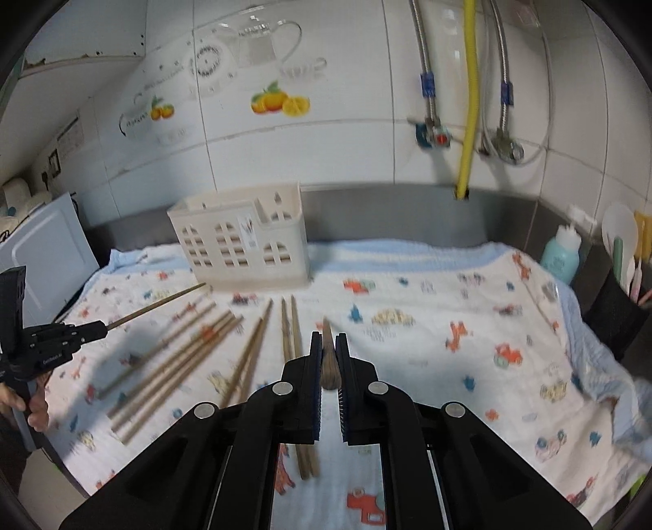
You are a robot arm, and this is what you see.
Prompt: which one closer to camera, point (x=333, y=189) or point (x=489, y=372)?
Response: Point (x=489, y=372)

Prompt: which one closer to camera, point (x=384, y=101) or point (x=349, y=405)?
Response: Point (x=349, y=405)

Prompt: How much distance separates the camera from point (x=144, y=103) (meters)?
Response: 0.316 m

